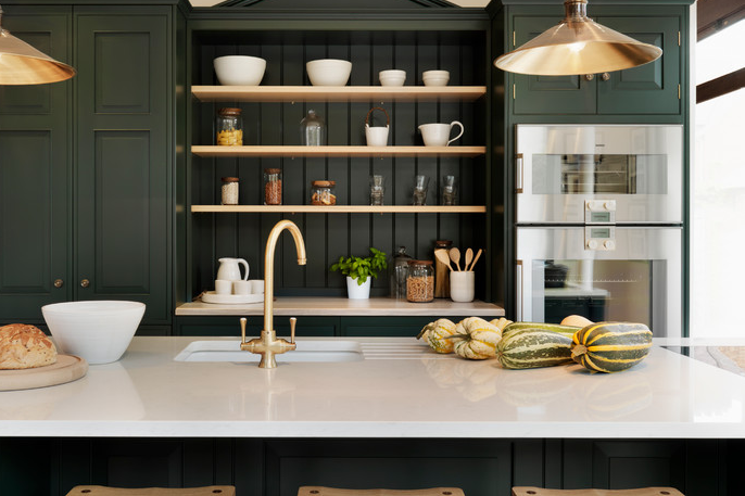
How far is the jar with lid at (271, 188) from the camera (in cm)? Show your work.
Opposite edges: (272, 167), (273, 205)
Real span ≈ 18.6 cm
Apparent span = √((273 − 272)² + (205 − 167)²) = 38 px
Focal length ≈ 800 px
Distance = focal length × real span / apparent span = 800 × 18.6 / 38 = 391.6 cm
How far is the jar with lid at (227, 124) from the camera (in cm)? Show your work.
Opposite edges: (229, 107), (229, 146)
Real span ≈ 19.0 cm
Apparent span = 146 − 107 = 39 px
Distance = focal length × real span / apparent span = 800 × 19.0 / 39 = 389.7 cm
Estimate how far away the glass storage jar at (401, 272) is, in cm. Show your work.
Opposite edges: (402, 245), (396, 299)
Real span ≈ 27.1 cm
Apparent span = √((402 − 396)² + (299 − 245)²) = 54 px
Distance = focal length × real span / apparent span = 800 × 27.1 / 54 = 401.5 cm
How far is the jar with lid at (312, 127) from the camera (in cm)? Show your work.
Opposite edges: (312, 109), (312, 146)
Real span ≈ 18.1 cm
Apparent span = 146 − 109 = 37 px
Distance = focal length × real span / apparent span = 800 × 18.1 / 37 = 391.4 cm
